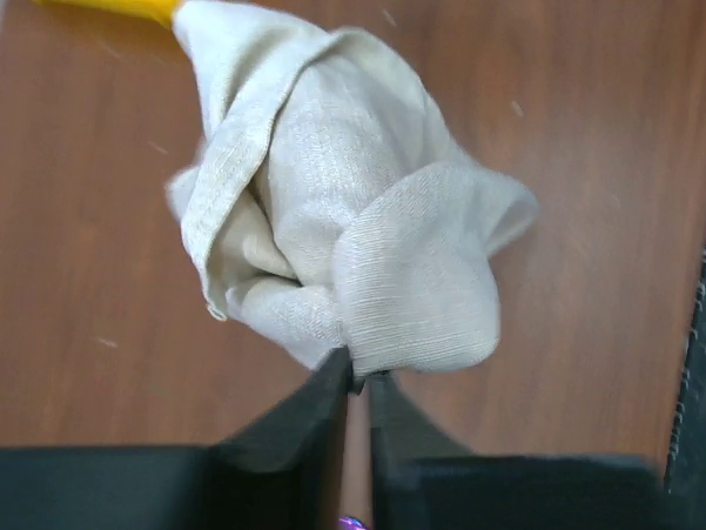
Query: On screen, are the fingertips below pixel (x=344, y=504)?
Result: No.
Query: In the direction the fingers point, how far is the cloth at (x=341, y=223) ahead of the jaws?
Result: I'd say 4.5cm.
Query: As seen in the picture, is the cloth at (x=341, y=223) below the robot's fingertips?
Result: No.
